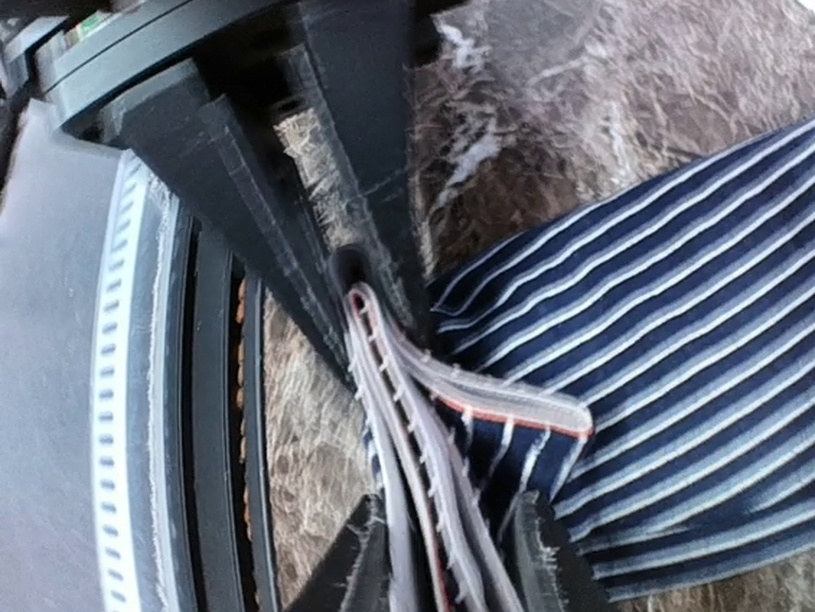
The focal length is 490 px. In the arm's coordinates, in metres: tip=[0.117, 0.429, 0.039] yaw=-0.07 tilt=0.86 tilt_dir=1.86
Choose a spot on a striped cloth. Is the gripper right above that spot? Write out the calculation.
Striped cloth: at (726, 308)
Where the gripper would land: (450, 536)
Gap right in the picture ≈ 0.060 m
Gap up in the picture ≈ 0.044 m
Picture right, in the arm's axes = (cos(yaw), sin(yaw)) = (cos(-0.07), sin(-0.07)) = (0.998, -0.070)
Picture up, in the arm's axes = (-sin(yaw), cos(yaw)) = (0.070, 0.998)
Move = gap right · picture right + gap up · picture up = 0.060 · (0.998, -0.070) + 0.044 · (0.070, 0.998) = (0.063, 0.040) m
Goal = tip + move = (0.117, 0.429) + (0.063, 0.040) = (0.180, 0.469) m
Distance to move = √(0.063² + 0.040²) = 0.075 m
Lined up (within 0.02 m)? 0.075 ≥ 0.02, so no
